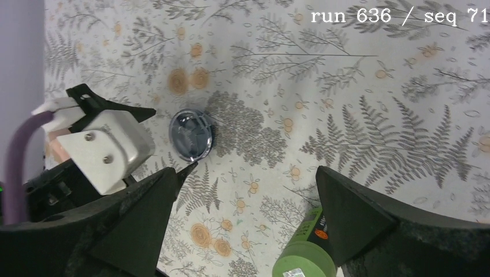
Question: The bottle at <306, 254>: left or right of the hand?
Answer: That's right.

